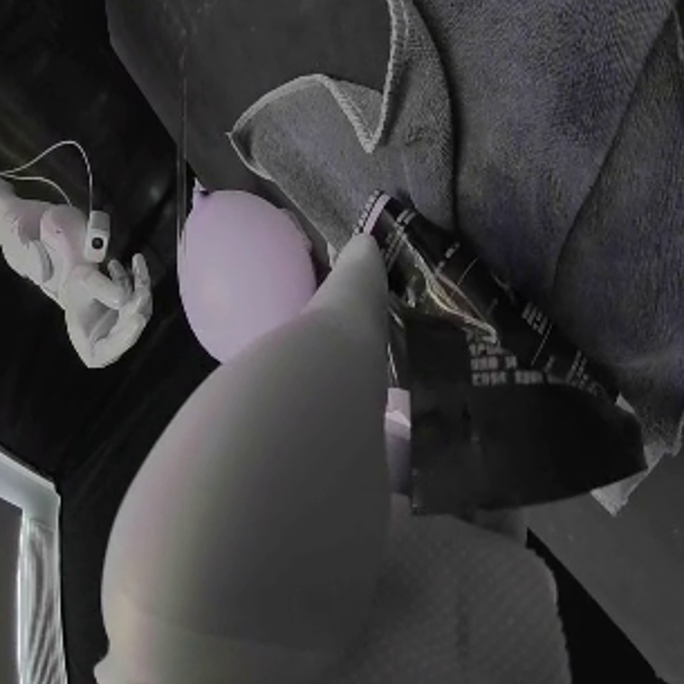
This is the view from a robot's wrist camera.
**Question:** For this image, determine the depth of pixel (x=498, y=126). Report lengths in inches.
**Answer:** Approximately 3.7 inches.

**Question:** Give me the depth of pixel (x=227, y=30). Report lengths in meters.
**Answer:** About 0.174 meters.

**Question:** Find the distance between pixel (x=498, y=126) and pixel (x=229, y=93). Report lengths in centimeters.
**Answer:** ~26.0 centimeters

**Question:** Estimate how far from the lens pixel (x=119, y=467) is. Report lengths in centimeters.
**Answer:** 106.9 centimeters from the camera.

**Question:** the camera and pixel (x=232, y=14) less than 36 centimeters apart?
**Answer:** Yes

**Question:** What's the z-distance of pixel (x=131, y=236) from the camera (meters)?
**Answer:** I'd estimate 1.072 meters.

